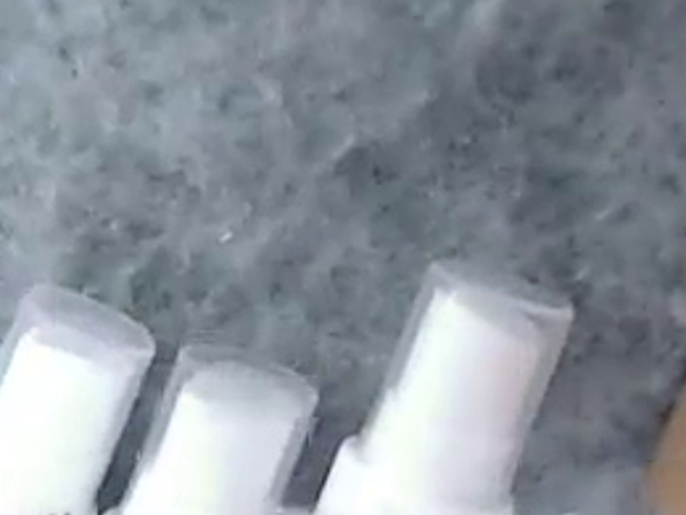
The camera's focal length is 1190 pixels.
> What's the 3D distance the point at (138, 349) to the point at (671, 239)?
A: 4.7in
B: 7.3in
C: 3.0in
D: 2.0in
C
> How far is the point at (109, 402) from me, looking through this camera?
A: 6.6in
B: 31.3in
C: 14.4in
A
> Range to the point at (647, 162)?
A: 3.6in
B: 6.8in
B
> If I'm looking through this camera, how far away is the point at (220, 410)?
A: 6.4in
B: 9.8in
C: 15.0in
A
